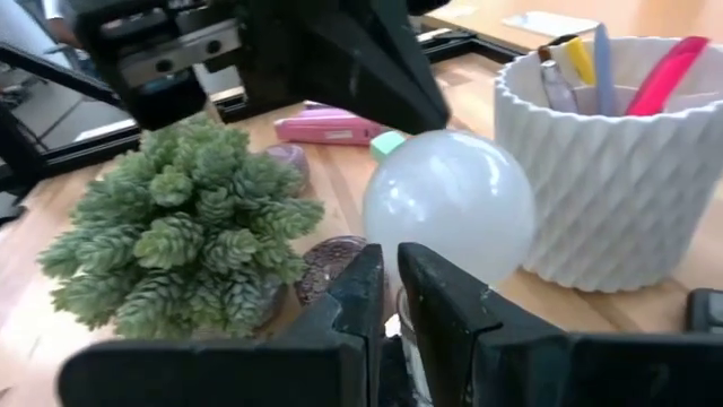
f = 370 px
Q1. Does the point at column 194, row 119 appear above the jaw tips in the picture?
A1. Yes.

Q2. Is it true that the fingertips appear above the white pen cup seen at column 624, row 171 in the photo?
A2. No.

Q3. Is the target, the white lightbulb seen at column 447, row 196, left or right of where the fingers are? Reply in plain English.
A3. In this image, the white lightbulb seen at column 447, row 196 sits on the gripper's right.

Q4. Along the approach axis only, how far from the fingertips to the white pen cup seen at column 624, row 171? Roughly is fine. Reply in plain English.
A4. Measured along the approach axis, the fingertips are short of the white pen cup seen at column 624, row 171 by 7 centimetres.

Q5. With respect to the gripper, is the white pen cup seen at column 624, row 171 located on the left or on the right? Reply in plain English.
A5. The side of the gripper that the white pen cup seen at column 624, row 171 is on is the right.

